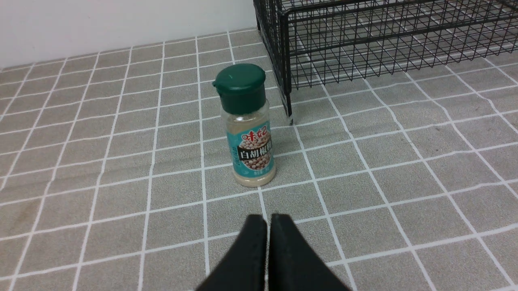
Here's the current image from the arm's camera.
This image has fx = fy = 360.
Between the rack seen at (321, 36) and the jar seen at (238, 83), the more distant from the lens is the rack.
